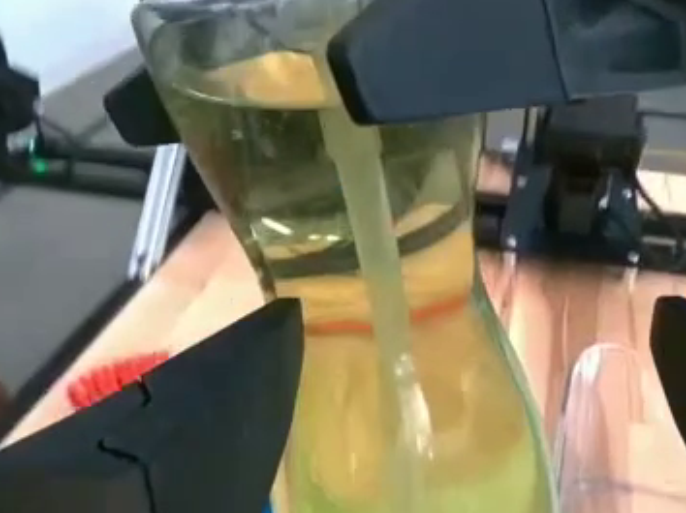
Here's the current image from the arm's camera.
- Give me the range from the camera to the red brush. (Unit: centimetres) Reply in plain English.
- Somewhere near 41.3 cm.
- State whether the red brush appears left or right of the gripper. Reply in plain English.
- It's left for the red brush.
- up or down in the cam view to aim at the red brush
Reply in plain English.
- Down from the camera's view.
